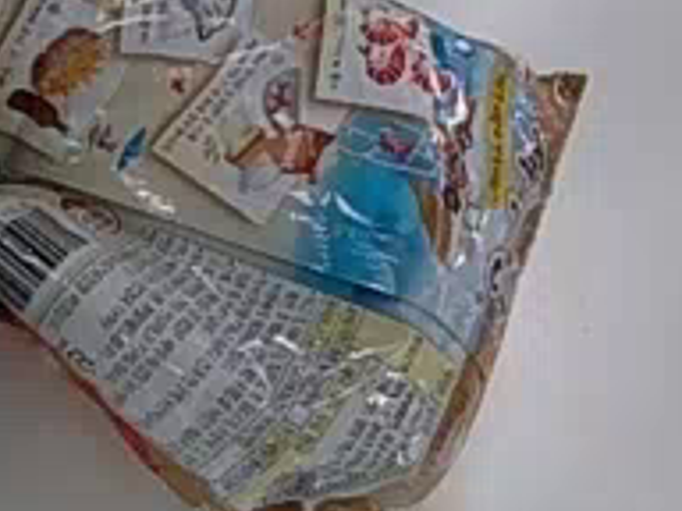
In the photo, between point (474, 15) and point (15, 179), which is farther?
point (474, 15)

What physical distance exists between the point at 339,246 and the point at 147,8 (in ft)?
0.235

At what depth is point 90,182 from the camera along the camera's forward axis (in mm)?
173

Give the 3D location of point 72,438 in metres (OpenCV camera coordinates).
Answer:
(-0.068, 0.046, 0.188)

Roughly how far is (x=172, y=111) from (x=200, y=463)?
0.079 metres

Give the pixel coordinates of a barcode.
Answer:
[26, 257]

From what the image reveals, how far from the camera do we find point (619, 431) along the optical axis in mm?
295

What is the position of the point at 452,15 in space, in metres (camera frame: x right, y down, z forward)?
(0.049, -0.109, 0.357)

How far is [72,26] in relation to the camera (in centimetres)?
17.3

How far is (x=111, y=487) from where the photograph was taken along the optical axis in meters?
0.188

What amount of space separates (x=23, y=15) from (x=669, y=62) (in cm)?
37.3

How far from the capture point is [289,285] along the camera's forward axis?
0.578ft

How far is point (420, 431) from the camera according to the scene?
7.10 inches

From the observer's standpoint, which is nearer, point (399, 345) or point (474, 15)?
point (399, 345)

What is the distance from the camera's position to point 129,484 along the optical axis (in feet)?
0.628

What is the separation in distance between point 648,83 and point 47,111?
0.340 meters

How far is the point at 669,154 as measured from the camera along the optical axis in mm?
399
